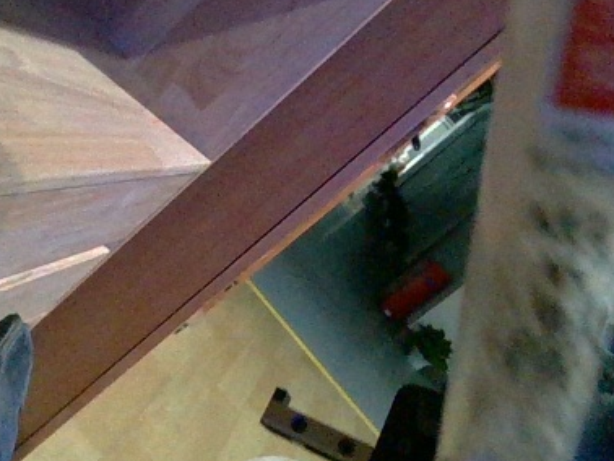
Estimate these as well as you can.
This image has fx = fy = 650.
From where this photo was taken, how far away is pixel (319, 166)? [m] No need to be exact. Approx. 0.81 m.
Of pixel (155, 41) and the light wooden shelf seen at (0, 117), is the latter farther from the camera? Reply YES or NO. NO.
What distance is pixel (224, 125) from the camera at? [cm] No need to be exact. Approx. 78 cm.
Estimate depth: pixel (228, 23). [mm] Approx. 755 mm.
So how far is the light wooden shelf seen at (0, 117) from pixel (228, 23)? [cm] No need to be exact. Approx. 40 cm.
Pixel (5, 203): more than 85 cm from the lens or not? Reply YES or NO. NO.
